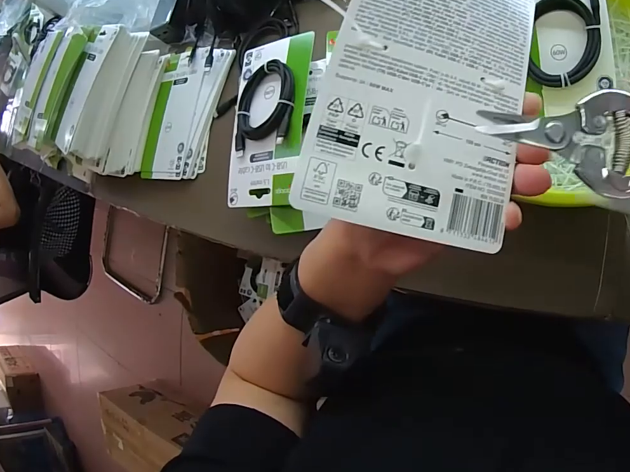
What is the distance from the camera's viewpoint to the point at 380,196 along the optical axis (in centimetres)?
16.9

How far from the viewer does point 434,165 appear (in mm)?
169

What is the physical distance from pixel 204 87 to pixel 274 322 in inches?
13.77

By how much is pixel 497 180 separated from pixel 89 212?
1.36 metres

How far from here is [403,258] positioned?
8.42 inches

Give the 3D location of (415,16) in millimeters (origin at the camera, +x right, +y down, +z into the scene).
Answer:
(45, -110, 168)

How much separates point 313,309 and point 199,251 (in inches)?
24.66

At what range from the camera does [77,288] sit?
47.24 inches

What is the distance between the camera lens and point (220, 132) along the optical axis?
481mm

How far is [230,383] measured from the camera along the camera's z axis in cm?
32.0

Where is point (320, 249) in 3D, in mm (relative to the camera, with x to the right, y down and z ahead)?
(3, 8, 230)

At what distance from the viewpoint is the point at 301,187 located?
0.559ft

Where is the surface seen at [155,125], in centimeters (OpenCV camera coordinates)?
(-24.5, -14.8, 53.0)

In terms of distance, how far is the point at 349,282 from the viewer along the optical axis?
23.3cm

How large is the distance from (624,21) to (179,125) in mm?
546

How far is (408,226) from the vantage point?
169 millimetres

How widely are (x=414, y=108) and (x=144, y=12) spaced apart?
20.83 inches
